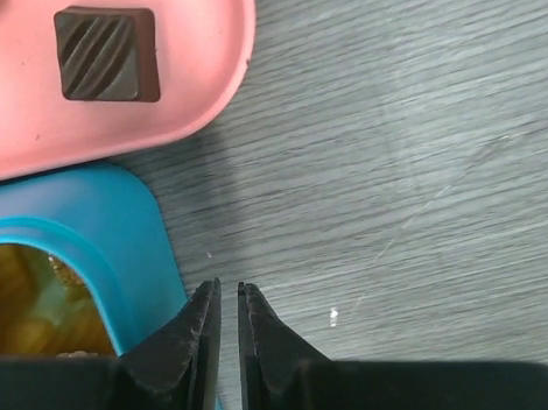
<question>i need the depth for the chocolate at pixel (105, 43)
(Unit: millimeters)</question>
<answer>129</answer>
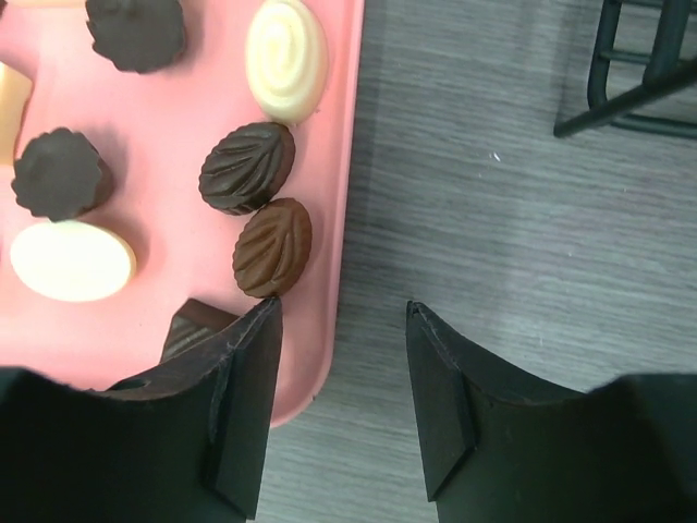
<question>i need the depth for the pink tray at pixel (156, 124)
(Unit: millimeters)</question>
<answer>150</answer>
